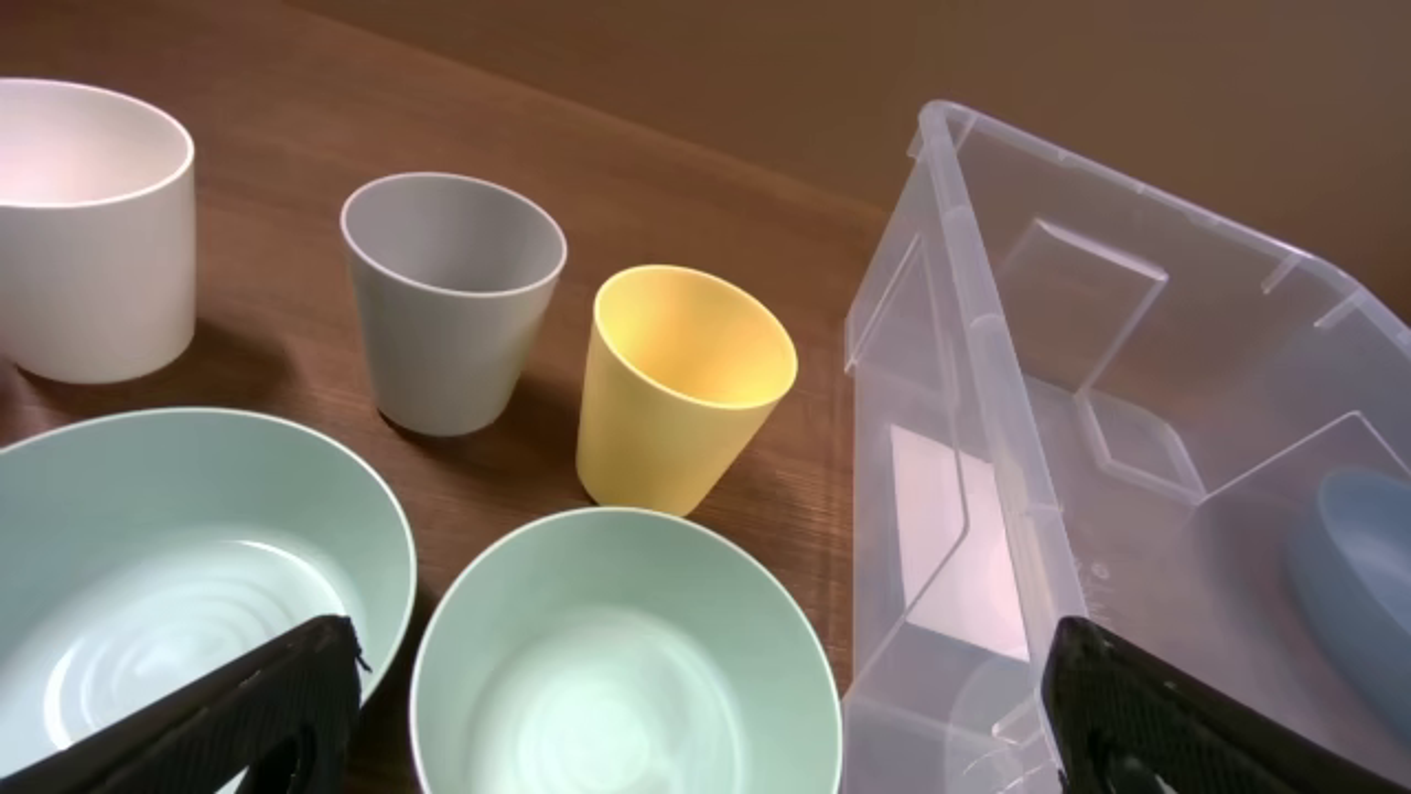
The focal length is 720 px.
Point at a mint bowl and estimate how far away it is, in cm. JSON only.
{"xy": [629, 660], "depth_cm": 24.7}
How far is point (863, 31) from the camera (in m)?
0.524
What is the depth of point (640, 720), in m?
0.234
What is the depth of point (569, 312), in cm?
37.7
